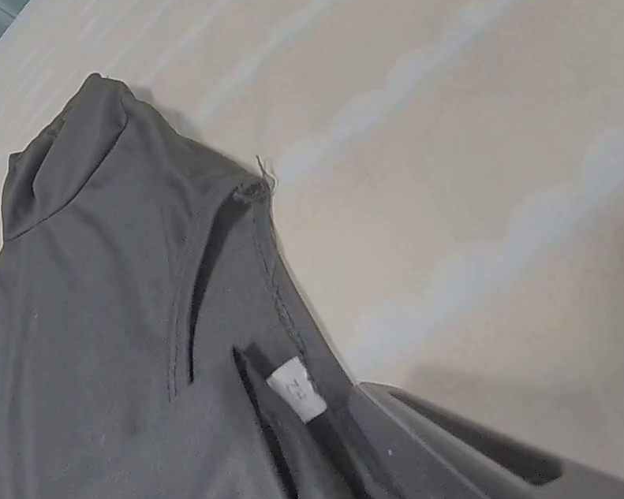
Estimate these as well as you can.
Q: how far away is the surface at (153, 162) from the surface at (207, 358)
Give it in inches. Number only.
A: 4.1
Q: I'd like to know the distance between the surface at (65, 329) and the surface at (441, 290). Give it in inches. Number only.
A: 7.6
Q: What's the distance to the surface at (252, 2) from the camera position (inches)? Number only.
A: 9.1
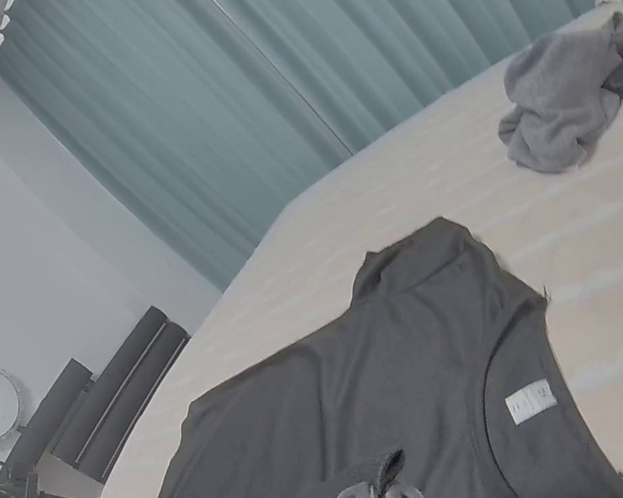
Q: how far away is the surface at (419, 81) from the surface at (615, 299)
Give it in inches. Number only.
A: 60.0
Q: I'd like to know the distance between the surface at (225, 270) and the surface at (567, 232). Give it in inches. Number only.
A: 103.9
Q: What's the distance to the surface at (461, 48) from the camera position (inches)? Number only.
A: 52.1
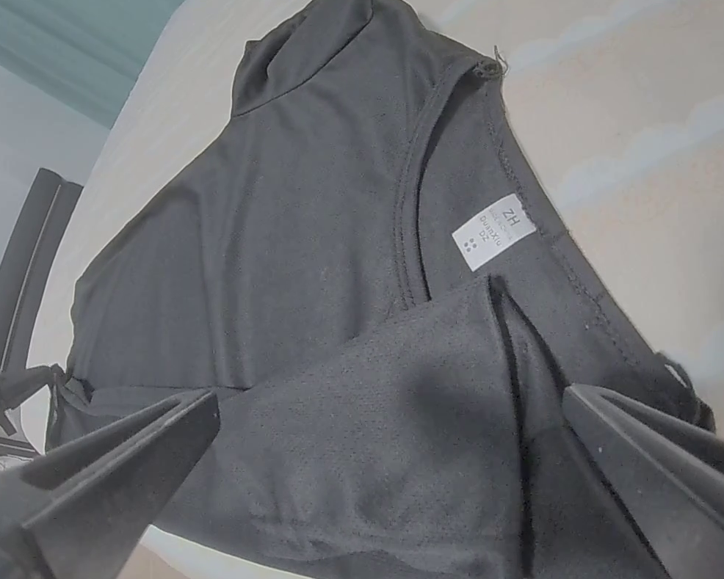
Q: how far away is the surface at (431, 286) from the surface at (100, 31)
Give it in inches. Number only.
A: 90.5
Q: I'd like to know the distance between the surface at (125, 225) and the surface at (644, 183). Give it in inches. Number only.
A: 22.1
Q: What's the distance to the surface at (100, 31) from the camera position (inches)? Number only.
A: 57.1
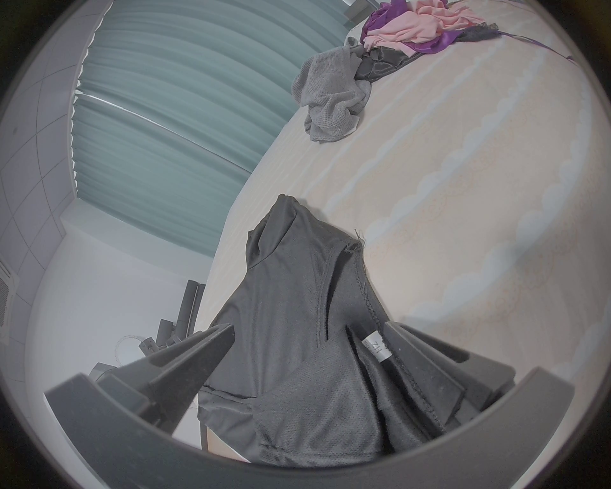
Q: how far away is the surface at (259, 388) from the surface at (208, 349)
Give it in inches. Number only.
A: 6.4
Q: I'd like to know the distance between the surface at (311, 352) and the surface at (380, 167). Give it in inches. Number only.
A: 7.6
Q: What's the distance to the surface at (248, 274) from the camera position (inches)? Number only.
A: 12.7
